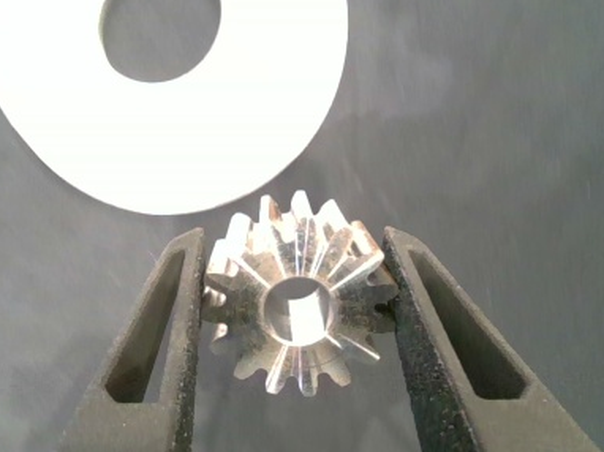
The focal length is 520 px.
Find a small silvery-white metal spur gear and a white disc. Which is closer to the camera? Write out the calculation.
Small silvery-white metal spur gear: at (298, 278), depth: about 11.7 cm
White disc: at (168, 147), depth: about 20.0 cm
Depths: 11.7 < 20.0
Answer: small silvery-white metal spur gear
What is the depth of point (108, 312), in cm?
21.6
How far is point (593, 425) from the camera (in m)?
0.211
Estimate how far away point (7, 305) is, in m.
0.218
